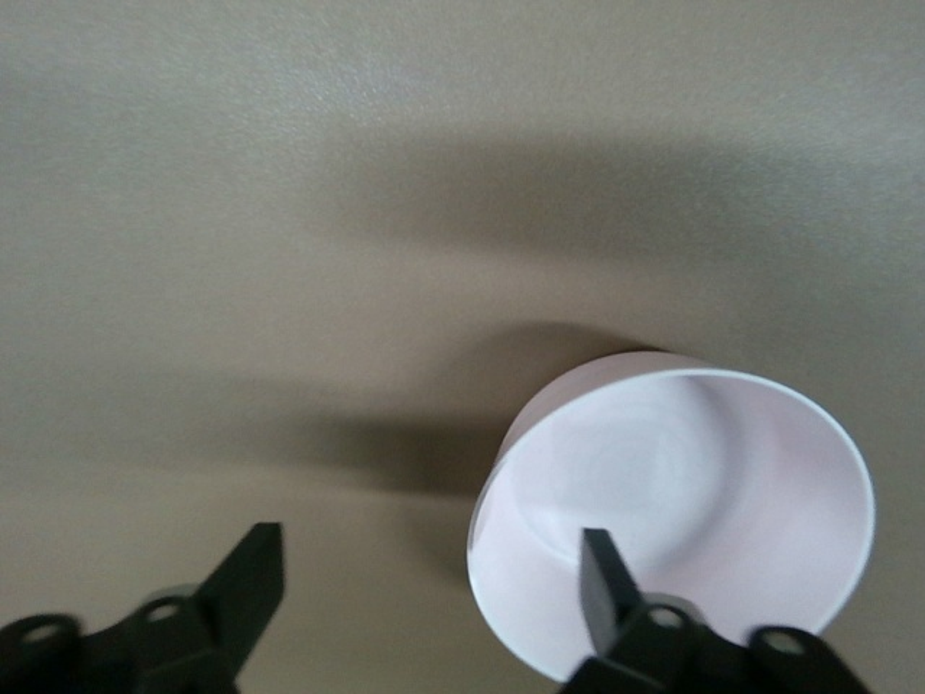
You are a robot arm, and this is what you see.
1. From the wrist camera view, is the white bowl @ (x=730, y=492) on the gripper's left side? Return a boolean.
false
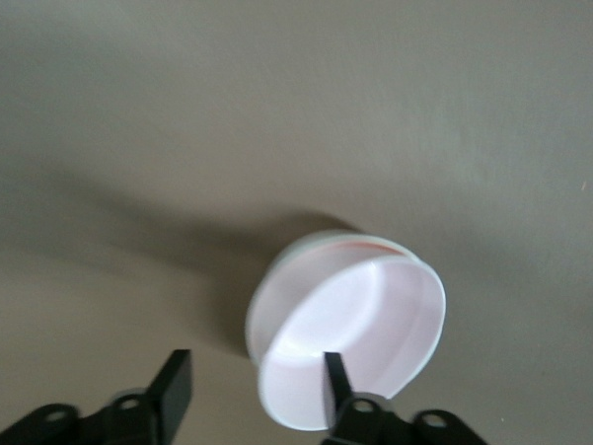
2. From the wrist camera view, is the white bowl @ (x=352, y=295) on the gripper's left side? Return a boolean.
false
